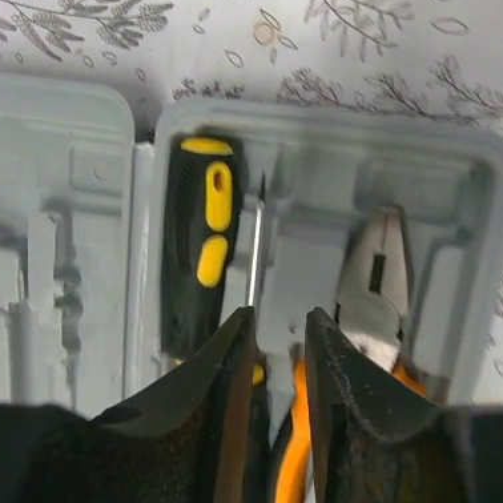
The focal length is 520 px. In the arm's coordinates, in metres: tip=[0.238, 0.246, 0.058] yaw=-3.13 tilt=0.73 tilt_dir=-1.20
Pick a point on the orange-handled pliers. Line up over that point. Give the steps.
Orange-handled pliers: pixel (373, 296)
Spot straight below the gripper: (309, 290)
Error right in the image ≈ 0.022 m
Error up in the image ≈ 0.001 m
Image right, in the arm's axes = (cos(yaw), sin(yaw)) = (cos(-3.13), sin(-3.13)) = (-1.000, -0.012)
Image up, in the arm's axes = (-sin(yaw), cos(yaw)) = (0.012, -1.000)
Move = error right × image right + error up × image up = 0.022 × (-1.000, -0.012) + 0.001 × (0.012, -1.000) = (-0.022, -0.001) m
Target = tip + move = (0.238, 0.246) + (-0.022, -0.001) = (0.216, 0.245) m
Length of the move = √((-0.022)² + (-0.001)²) = 0.022 m
Already lined up (within 0.02 m)? 0.022 ≥ 0.02, so no
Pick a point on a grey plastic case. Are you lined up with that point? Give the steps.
Grey plastic case: pixel (5, 285)
Spot straight below the gripper: (309, 290)
Error right in the image ≈ -0.132 m
Error up in the image ≈ -0.007 m
Image right, in the arm's axes = (cos(yaw), sin(yaw)) = (cos(-3.13), sin(-3.13)) = (-1.000, -0.012)
Image up, in the arm's axes = (-sin(yaw), cos(yaw)) = (0.012, -1.000)
Move = error right × image right + error up × image up = -0.132 × (-1.000, -0.012) + (-0.007) × (0.012, -1.000) = (0.132, 0.009) m
Target = tip + move = (0.238, 0.246) + (0.132, 0.009) = (0.370, 0.255) m
Length of the move = √(0.132² + 0.009²) = 0.132 m
Lined up (within 0.02 m)? 0.132 ≥ 0.02, so no
